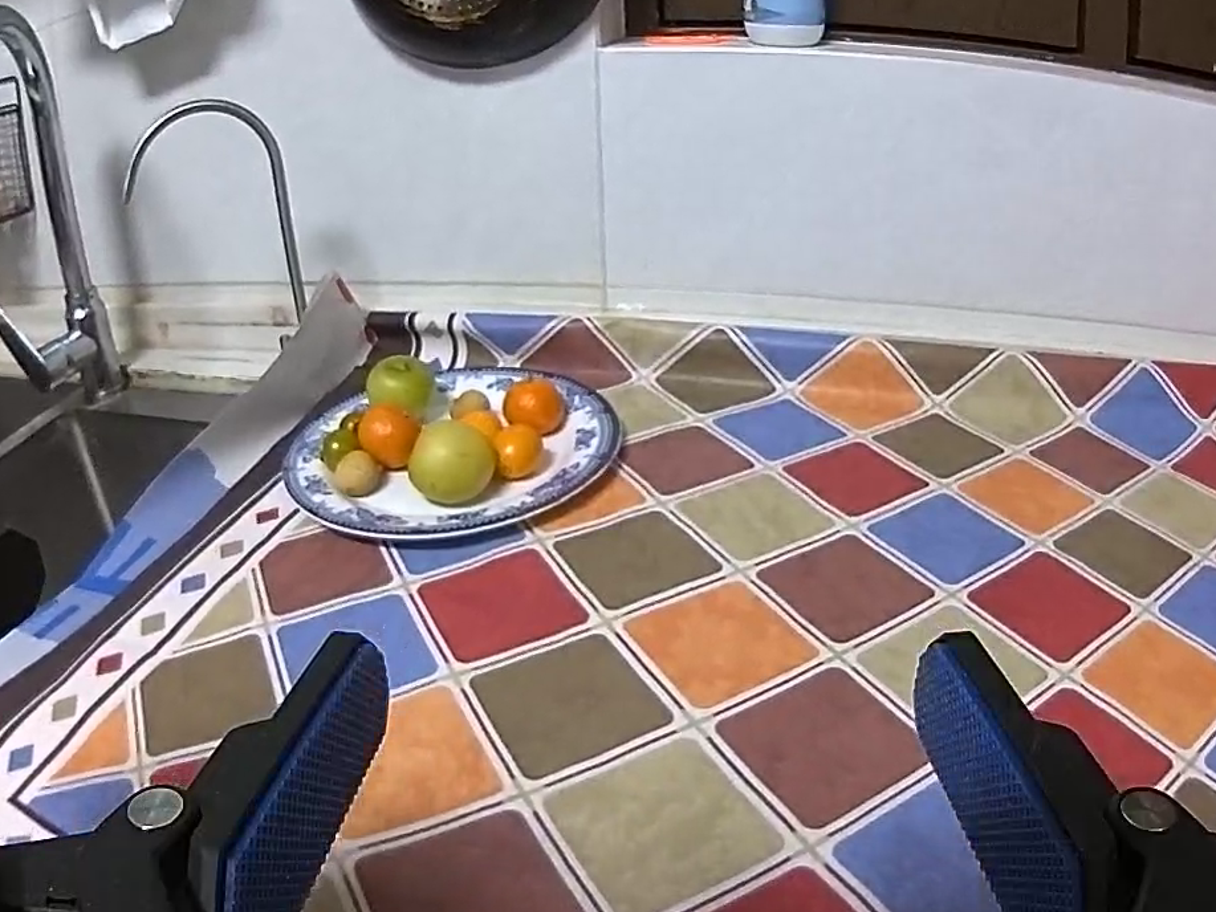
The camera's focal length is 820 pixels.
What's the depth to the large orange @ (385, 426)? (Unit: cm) 48.9 centimeters
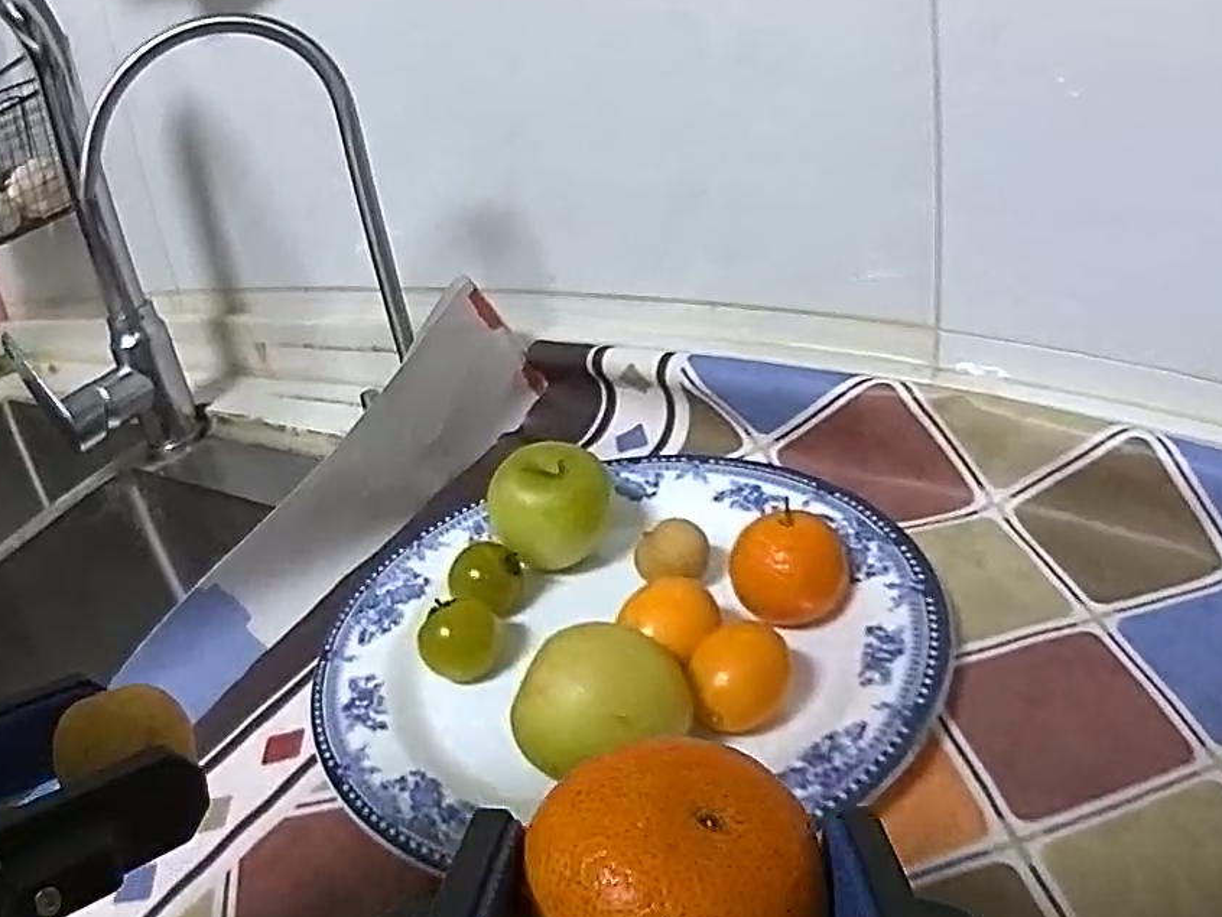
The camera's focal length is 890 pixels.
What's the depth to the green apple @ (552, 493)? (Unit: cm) 32.4 centimeters
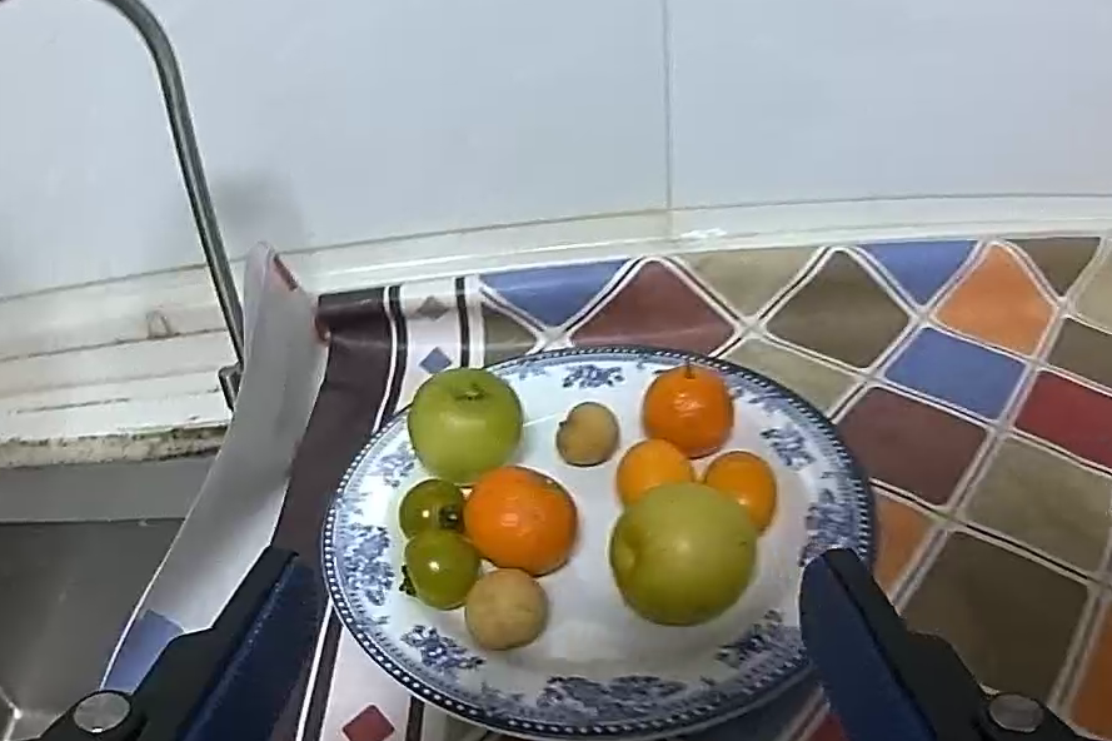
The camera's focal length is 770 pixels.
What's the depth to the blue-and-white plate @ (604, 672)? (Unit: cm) 23.7 centimeters
